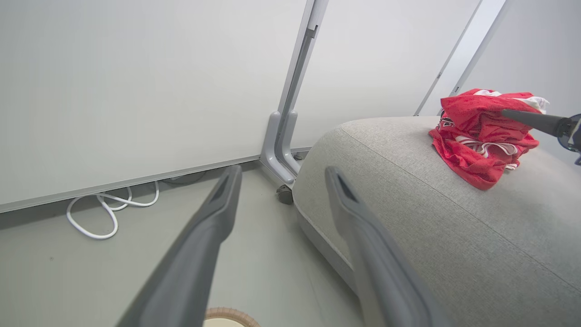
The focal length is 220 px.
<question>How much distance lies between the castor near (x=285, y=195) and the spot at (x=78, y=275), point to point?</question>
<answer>Close to 51.5 cm.</answer>
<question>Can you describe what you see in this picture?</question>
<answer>A crumpled red and white cloth lies on a light grey upholstered surface, with white panels behind it and a looped white cable on the grey floor.</answer>
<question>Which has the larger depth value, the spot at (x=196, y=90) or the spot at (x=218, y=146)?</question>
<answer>Looks like the spot at (x=218, y=146).</answer>
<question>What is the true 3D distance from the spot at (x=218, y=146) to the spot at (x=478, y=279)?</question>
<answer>61.7 cm or so.</answer>
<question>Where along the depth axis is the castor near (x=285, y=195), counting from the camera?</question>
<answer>Roughly 72.0 cm.</answer>
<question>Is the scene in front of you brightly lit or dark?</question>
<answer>Brightly lit</answer>
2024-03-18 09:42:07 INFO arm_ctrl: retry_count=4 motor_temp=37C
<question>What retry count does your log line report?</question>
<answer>4</answer>
